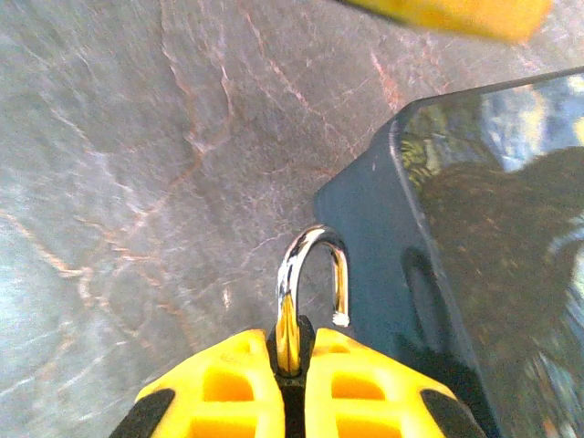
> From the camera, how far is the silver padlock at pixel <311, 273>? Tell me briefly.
The distance from the camera to the silver padlock at pixel <311, 273> is 15.3 centimeters.
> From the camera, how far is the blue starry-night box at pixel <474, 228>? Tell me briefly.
The distance from the camera to the blue starry-night box at pixel <474, 228> is 8.9 centimeters.
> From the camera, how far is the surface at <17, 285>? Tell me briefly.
The distance from the camera to the surface at <17, 285> is 12.4 centimeters.
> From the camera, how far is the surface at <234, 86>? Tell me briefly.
The distance from the camera to the surface at <234, 86> is 16.1 centimeters.
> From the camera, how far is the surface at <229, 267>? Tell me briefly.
The distance from the camera to the surface at <229, 267> is 14.4 centimeters.
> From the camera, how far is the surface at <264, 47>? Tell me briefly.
The distance from the camera to the surface at <264, 47> is 16.8 centimeters.
